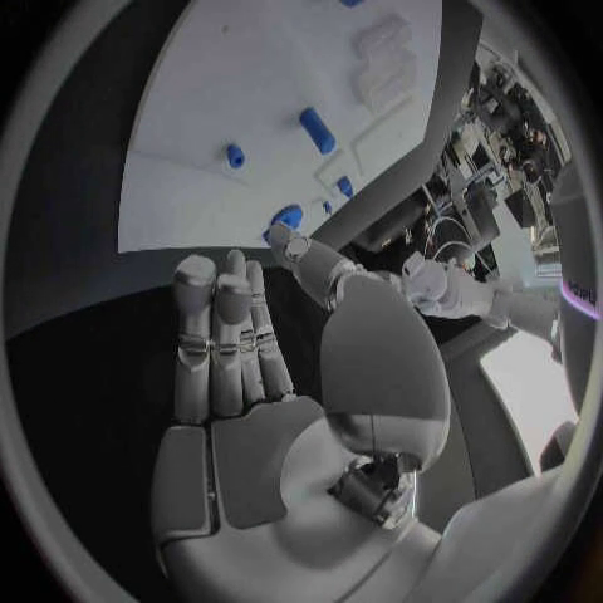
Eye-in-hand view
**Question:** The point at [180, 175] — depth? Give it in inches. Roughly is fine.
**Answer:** 4 inches

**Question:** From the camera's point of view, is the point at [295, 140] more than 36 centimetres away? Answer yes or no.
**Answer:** no

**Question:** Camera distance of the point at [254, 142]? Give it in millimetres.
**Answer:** 133 millimetres

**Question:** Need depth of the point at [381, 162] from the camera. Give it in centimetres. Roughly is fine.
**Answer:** 27 centimetres

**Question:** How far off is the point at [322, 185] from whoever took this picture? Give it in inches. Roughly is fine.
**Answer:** 10 inches

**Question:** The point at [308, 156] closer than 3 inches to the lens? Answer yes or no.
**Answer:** no

